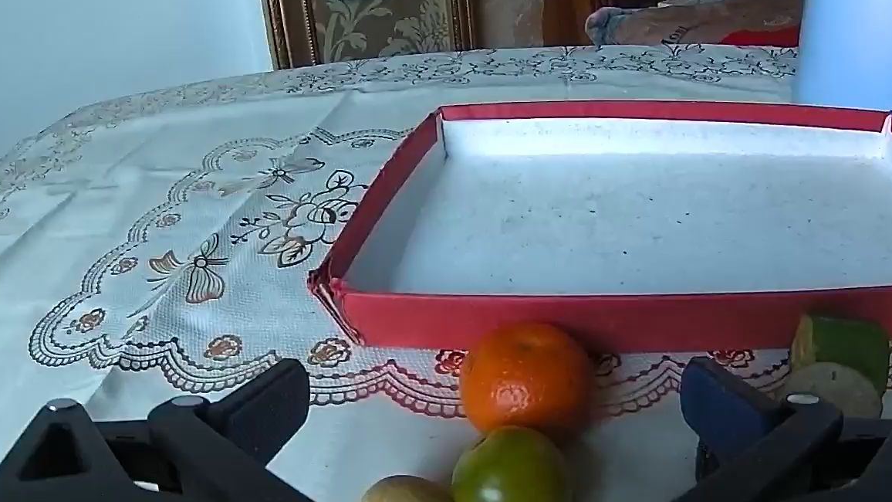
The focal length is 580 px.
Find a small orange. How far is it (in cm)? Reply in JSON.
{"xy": [525, 374], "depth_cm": 17.2}
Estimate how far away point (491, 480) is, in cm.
14.0
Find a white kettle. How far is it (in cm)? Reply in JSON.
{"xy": [881, 40], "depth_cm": 35.5}
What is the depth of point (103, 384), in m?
0.20
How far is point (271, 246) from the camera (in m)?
0.30
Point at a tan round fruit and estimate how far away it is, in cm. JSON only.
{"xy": [401, 496], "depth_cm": 14.2}
